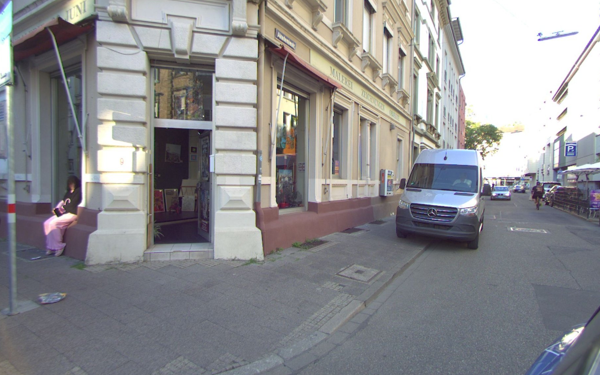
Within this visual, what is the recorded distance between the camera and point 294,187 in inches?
346

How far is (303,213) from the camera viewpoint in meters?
7.91

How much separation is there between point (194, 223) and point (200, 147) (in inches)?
104

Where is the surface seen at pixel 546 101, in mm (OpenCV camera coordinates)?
(47412, -15827, 63888)

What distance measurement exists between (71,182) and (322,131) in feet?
18.6

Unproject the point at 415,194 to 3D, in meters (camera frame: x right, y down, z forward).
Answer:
(2.95, 0.17, 8.43)

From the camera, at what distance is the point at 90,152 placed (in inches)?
227

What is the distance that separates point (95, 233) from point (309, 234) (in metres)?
4.37

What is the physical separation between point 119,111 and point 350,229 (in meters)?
6.47

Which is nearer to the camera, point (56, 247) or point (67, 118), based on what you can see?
point (56, 247)

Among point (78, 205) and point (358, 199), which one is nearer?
point (78, 205)

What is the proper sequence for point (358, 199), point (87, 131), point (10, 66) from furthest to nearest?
point (358, 199), point (87, 131), point (10, 66)

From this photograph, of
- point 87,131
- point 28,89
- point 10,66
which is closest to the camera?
point 10,66

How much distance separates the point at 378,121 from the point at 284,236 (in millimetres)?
7720

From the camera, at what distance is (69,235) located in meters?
5.91

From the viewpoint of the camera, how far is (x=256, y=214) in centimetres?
621

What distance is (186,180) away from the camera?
11.1 metres

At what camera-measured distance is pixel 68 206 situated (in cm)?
599

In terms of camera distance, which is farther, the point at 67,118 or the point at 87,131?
the point at 67,118

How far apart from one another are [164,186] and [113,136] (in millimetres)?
5834

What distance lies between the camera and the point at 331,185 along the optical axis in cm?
930

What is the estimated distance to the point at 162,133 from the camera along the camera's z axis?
1086cm

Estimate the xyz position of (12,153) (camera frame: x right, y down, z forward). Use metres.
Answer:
(-6.76, -0.77, 7.54)
